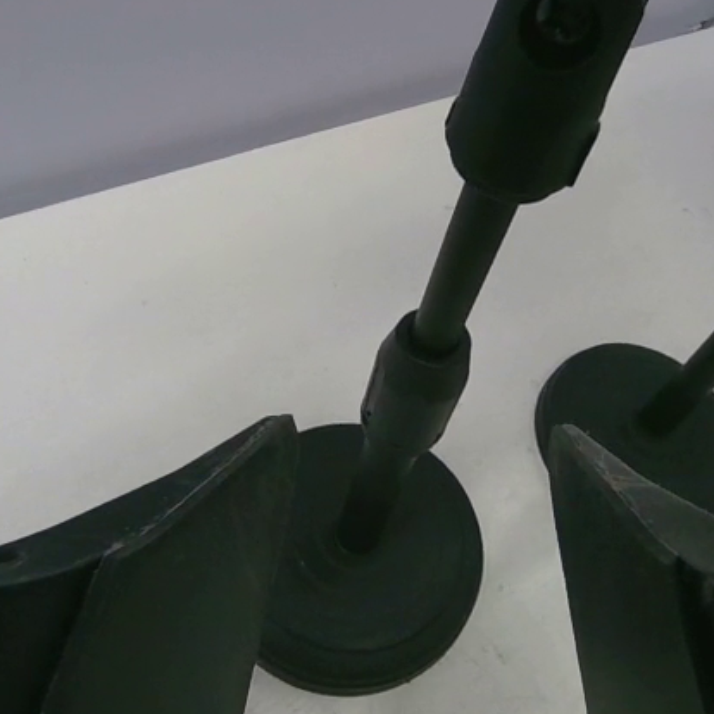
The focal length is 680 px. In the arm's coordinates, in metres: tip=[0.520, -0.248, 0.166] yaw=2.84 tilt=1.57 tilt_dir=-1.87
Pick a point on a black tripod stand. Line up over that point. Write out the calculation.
Black tripod stand: pixel (378, 582)
Where the gripper would land: (348, 623)
Offset right in the image ≈ 0.010 m
Offset up in the image ≈ 0.016 m
Image right, in the arm's axes = (cos(yaw), sin(yaw)) = (cos(2.84), sin(2.84)) = (-0.955, 0.297)
Image up, in the arm's axes = (-sin(yaw), cos(yaw)) = (-0.297, -0.955)
Move = offset right × image right + offset up × image up = 0.010 × (-0.955, 0.297) + 0.016 × (-0.297, -0.955) = (-0.014, -0.012) m
Goal = tip + move = (0.520, -0.248) + (-0.014, -0.012) = (0.506, -0.260) m
Length of the move = √((-0.014)² + (-0.012)²) = 0.018 m
Lined up already (within 0.02 m)? 0.018 < 0.02, so yes
